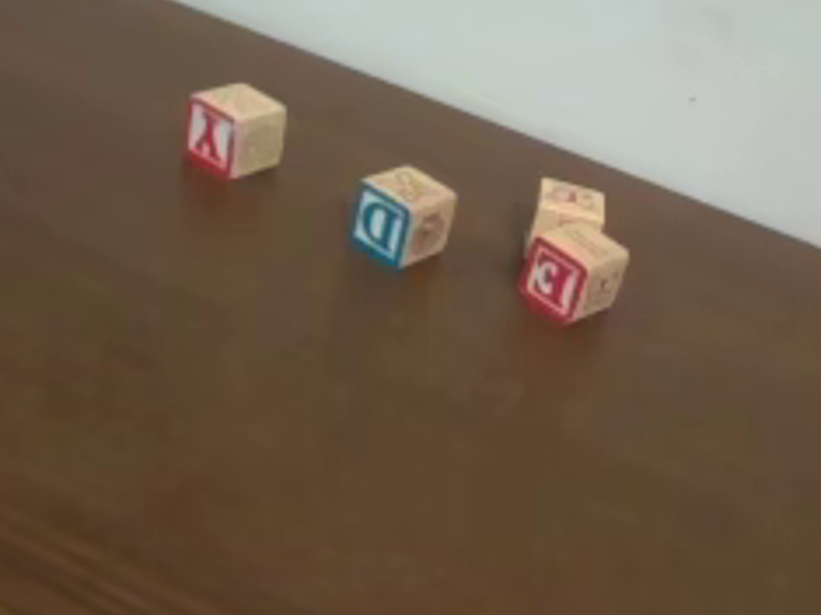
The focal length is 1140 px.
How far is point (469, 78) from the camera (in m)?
0.647
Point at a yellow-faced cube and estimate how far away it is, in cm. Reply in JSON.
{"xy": [571, 204], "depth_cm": 51.2}
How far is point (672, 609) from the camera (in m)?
0.354
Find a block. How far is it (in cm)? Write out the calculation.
Pixel: (407, 204)
Edge pixels: (356, 198), (447, 235)
Span in the image = sqrt((447 - 356)^2 + (235 - 198)^2) = 98 px
Physical span: about 4.1 cm
Depth = focal length * physical span / span in the image = 1140 * 4.1 / 98 = 47.7 cm
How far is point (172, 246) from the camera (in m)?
0.448
